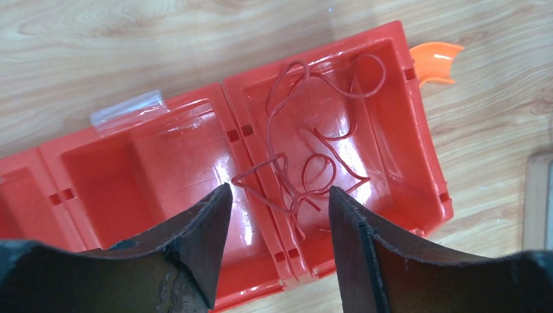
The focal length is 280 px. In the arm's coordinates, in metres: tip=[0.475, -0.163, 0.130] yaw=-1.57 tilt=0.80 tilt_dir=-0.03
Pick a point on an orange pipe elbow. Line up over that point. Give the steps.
Orange pipe elbow: pixel (432, 55)
Spot straight below the gripper: (276, 180)
Gap right in the picture ≈ 0.134 m
Gap up in the picture ≈ 0.100 m
Picture right, in the arm's axes = (cos(yaw), sin(yaw)) = (cos(-1.57), sin(-1.57)) = (0.001, -1.000)
Picture up, in the arm's axes = (-sin(yaw), cos(yaw)) = (1.000, 0.001)
Move = gap right · picture right + gap up · picture up = 0.134 · (0.001, -1.000) + 0.100 · (1.000, 0.001) = (0.100, -0.134) m
Goal = tip + move = (0.475, -0.163) + (0.100, -0.134) = (0.575, -0.297) m
Length of the move = √(0.100² + (-0.134)²) = 0.167 m
Lined up before the move (within 0.02 m)? 0.167 ≥ 0.02, so no
